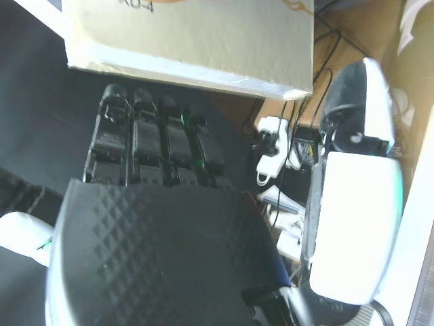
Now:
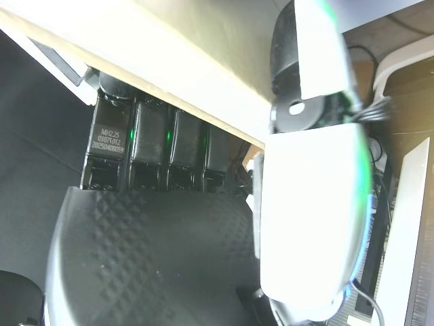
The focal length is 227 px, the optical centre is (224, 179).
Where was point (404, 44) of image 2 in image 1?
out of view
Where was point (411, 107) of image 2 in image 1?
out of view
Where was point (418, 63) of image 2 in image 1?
out of view
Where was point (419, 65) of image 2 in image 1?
out of view
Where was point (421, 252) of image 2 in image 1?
out of view
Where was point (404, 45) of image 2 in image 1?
out of view
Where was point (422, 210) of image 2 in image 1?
out of view
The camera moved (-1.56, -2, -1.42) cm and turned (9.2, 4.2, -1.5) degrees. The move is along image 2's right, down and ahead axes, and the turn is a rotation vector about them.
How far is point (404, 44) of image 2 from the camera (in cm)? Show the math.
Same point in image 1: out of view, so can't triangulate
Depth ≈ 63.8 cm
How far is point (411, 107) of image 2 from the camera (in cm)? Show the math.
Same point in image 1: out of view, so can't triangulate
Depth ≈ 60.0 cm
